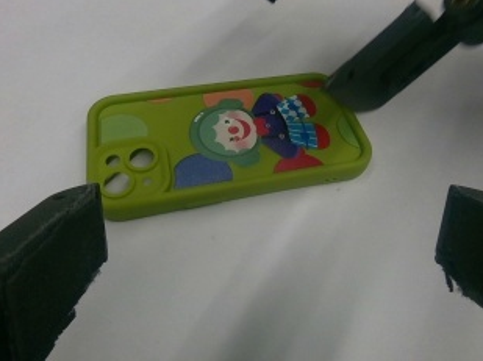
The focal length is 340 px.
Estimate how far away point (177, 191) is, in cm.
16.5
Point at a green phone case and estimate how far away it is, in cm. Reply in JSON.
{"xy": [193, 146], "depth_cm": 18.1}
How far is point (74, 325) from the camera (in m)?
0.141
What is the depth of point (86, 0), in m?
0.267
